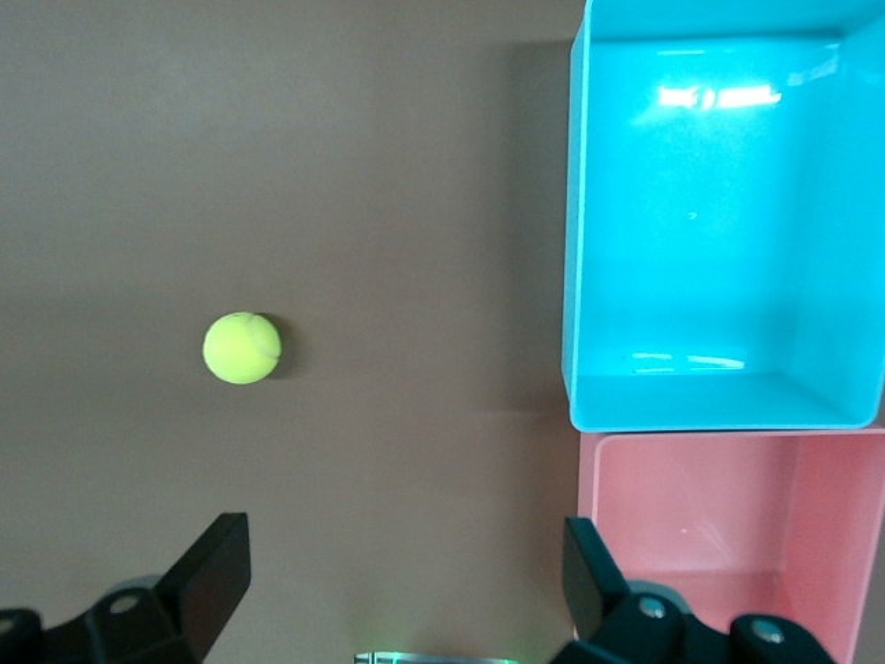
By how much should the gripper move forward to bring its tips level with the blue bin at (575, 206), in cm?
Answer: 25.8 cm from the fingertips.
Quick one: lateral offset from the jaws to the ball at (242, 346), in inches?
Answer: 6.7 in to the left, more or less.
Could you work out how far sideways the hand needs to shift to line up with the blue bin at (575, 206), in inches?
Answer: That's 4.4 in to the right.
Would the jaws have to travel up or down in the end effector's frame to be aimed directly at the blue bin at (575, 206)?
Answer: It's up.
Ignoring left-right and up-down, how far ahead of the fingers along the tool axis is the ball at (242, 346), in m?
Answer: 0.323 m.
